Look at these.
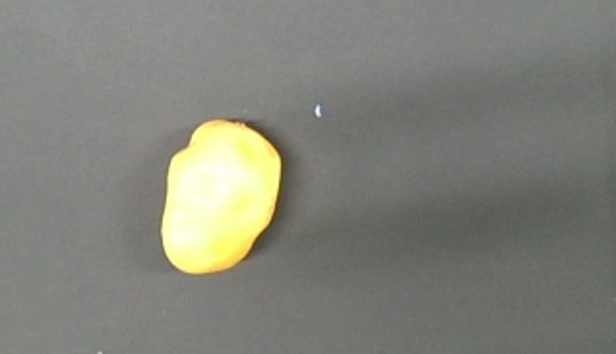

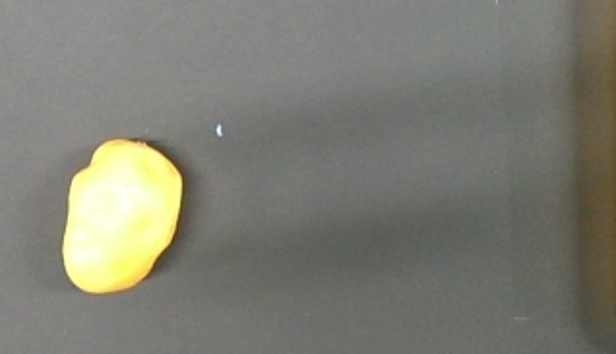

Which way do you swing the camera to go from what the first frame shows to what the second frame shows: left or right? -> Right.
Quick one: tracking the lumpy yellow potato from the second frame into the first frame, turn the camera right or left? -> Right.
